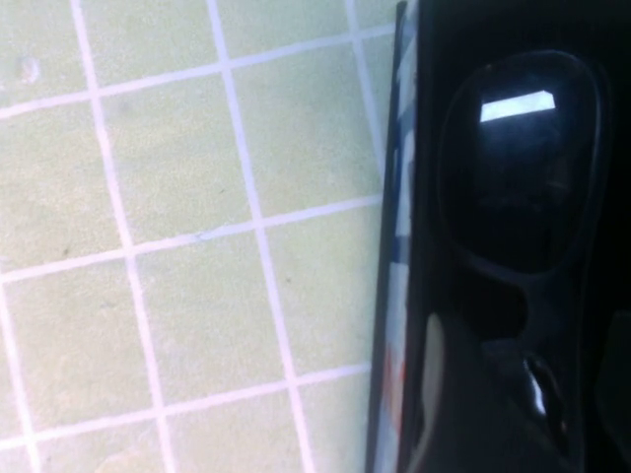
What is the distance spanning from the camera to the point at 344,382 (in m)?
0.18

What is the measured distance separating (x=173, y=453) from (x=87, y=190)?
83 mm

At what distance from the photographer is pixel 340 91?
0.18 meters

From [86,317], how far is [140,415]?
0.03 metres

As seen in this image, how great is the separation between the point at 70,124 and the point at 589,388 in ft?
0.56

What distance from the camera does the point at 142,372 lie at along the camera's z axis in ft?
0.59

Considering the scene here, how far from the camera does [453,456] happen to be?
60 millimetres

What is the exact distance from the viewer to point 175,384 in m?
0.18

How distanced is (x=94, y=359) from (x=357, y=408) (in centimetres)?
8.0

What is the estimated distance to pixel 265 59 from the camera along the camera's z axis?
18.2 cm

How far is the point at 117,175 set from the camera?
0.597 ft

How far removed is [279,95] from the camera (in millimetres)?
182

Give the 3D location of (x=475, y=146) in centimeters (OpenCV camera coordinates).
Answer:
(4.8, -3.0, 17.7)

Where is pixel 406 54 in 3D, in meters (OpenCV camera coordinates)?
(0.028, -0.058, 0.178)

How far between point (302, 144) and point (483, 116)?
54 millimetres

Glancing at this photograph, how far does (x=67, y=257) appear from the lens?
0.18 metres

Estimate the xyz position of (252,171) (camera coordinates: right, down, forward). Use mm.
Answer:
(-18, -24, 182)

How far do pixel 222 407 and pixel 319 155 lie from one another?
8.2cm
